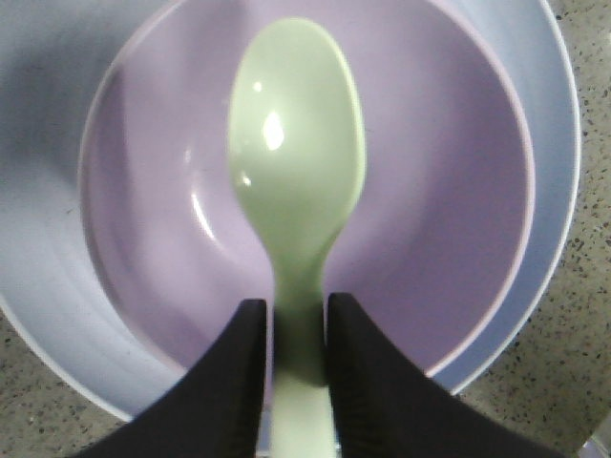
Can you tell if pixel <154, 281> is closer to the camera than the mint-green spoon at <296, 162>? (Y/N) N
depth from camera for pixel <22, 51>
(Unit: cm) approx. 16.9 centimetres
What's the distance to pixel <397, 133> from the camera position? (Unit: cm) approx. 18.3 centimetres
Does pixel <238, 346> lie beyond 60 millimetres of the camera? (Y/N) Y
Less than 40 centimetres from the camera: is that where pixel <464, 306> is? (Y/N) Y
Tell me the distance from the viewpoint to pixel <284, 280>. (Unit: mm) approx. 118 millimetres
